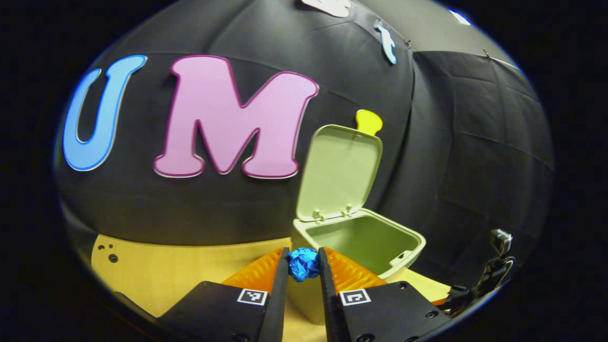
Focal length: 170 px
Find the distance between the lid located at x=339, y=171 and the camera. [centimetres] 28.6
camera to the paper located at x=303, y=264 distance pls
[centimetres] 11.5
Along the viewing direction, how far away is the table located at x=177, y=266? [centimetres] 30.4
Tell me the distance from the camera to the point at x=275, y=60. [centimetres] 32.4
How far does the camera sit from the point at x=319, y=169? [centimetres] 26.2
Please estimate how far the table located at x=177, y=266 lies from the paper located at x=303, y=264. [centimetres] 47.8
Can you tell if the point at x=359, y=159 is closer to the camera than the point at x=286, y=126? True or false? true
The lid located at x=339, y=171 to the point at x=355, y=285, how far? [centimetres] 23.0
